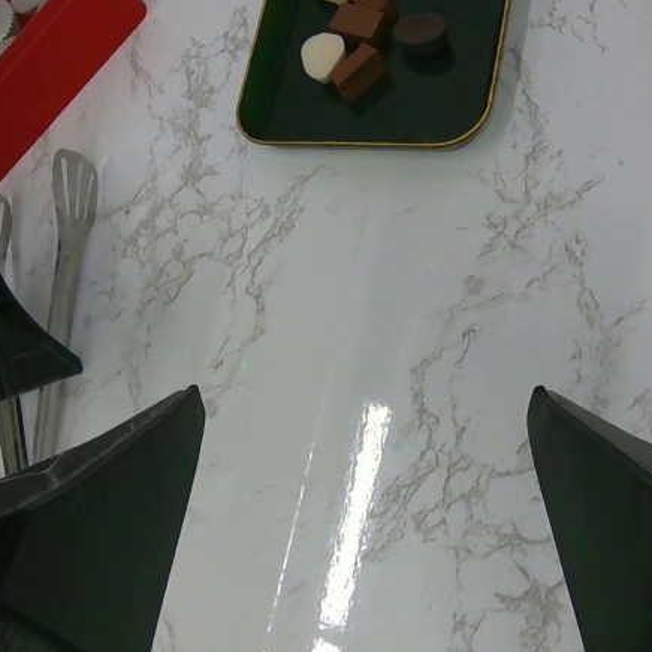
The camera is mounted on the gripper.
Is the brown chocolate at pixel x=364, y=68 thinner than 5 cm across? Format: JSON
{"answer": true}
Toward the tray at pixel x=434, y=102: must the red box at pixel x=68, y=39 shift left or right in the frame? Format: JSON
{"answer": "right"}
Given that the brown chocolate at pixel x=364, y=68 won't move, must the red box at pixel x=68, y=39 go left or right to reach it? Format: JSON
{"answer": "right"}
